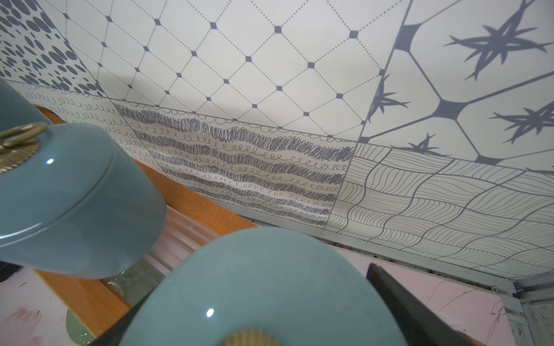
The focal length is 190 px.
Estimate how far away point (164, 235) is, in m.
0.16
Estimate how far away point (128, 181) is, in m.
0.12
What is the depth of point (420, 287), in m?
0.37
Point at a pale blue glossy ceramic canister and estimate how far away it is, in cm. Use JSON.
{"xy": [83, 206], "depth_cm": 9.7}
